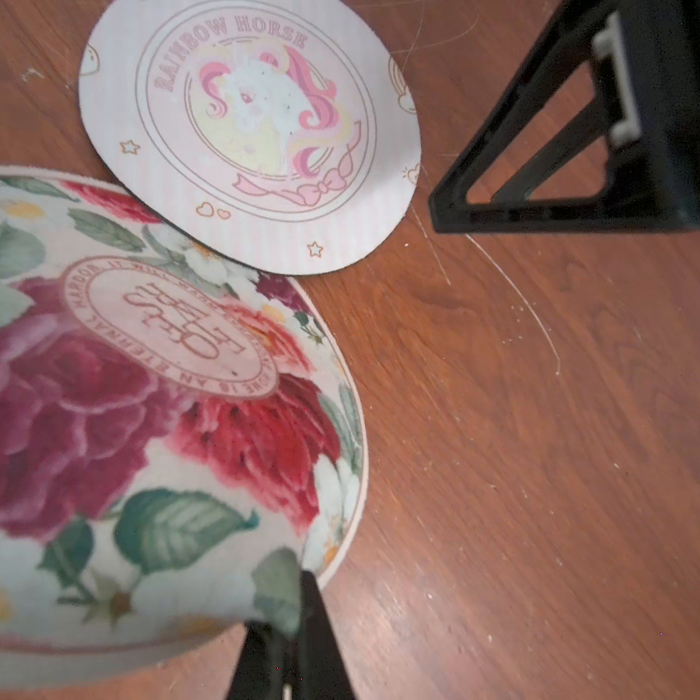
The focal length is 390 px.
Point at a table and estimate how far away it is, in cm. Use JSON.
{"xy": [588, 486], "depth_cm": 21.5}
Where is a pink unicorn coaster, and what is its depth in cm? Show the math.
Pixel: (254, 132)
Opposite edges: (89, 137), (420, 137)
Size in the image = 420 − 89 = 331 px
True size ≈ 17.7 cm
Distance from the camera = focal length × true size / size in the image = 390 × 17.7 / 331 = 20.9 cm
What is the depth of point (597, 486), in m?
0.22
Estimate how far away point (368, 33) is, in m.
0.23
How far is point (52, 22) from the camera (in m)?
0.19
